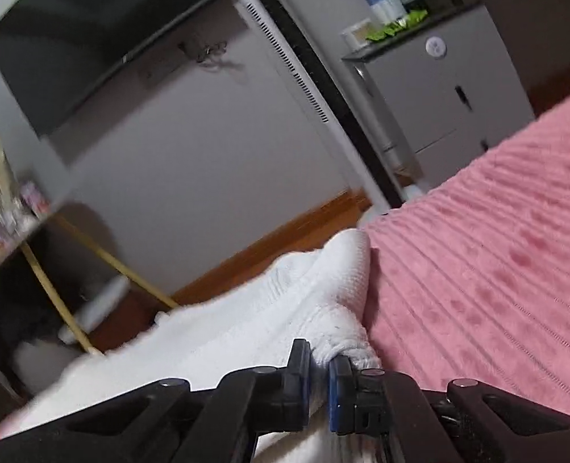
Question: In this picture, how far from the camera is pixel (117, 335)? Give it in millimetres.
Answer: 1598

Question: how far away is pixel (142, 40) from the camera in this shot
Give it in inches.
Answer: 51.5

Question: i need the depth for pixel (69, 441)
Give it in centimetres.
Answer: 5.8

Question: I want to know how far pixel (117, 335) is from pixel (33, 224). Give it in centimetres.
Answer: 56.8

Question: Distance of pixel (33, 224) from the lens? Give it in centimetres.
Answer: 131.7

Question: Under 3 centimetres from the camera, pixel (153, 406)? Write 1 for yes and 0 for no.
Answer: 0

